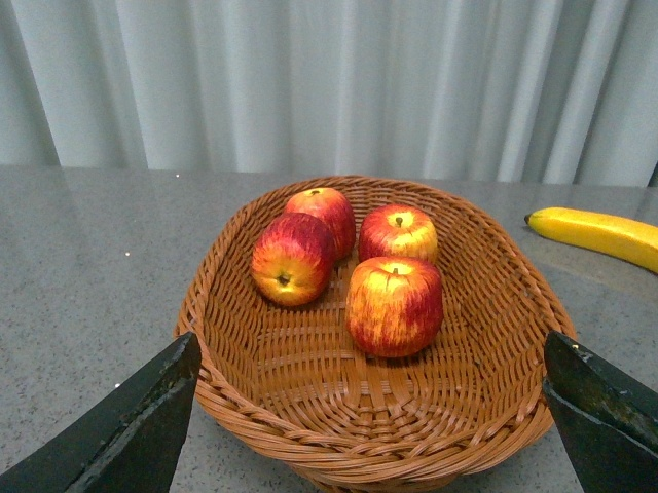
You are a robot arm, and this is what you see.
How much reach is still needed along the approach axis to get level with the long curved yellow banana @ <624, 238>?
about 30.0cm

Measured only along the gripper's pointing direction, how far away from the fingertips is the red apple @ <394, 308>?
about 12.7cm

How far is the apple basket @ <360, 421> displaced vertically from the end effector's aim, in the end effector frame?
down: 14.1cm

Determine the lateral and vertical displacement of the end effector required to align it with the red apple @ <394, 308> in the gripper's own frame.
right: 3.2cm and down: 8.9cm

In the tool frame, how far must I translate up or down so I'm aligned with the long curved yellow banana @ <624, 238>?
down: 13.2cm

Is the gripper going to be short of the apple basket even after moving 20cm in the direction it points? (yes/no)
no

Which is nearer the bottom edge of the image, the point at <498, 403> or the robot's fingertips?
the point at <498, 403>

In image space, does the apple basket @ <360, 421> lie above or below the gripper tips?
below

